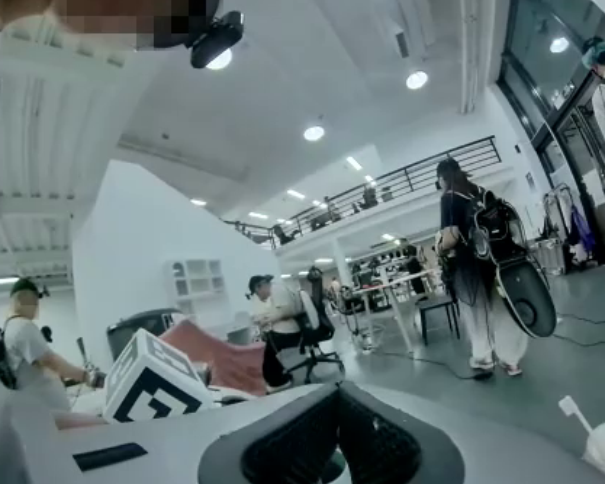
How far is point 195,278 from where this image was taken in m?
3.455

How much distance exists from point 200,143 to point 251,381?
20.673ft

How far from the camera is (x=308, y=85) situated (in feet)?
15.477

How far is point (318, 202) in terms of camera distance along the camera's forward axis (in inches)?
303.10

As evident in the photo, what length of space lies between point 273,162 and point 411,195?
4.371 m

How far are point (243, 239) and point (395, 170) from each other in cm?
440.0

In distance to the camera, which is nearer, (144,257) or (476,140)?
(144,257)

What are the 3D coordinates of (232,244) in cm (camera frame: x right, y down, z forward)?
(-142.3, 4.0, 448.1)

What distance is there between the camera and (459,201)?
112.9cm

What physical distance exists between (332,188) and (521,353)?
687.1 centimetres

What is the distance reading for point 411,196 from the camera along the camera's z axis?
5.116m

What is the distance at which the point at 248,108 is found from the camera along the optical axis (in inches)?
200.99

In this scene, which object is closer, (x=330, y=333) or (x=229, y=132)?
(x=330, y=333)

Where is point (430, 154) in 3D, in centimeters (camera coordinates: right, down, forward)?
(330.4, -245.3, 516.9)

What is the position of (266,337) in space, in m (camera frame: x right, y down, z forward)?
(-0.373, 0.915, 2.001)

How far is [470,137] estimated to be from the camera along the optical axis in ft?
14.865

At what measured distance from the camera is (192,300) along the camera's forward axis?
324.3 centimetres

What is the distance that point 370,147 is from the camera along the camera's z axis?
6302mm

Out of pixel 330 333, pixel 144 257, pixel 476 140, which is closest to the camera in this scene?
pixel 330 333

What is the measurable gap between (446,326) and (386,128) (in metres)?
5.862

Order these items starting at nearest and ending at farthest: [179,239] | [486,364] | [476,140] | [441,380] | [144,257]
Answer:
[486,364], [441,380], [144,257], [179,239], [476,140]

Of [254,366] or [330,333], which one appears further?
[330,333]

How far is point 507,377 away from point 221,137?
707.0cm
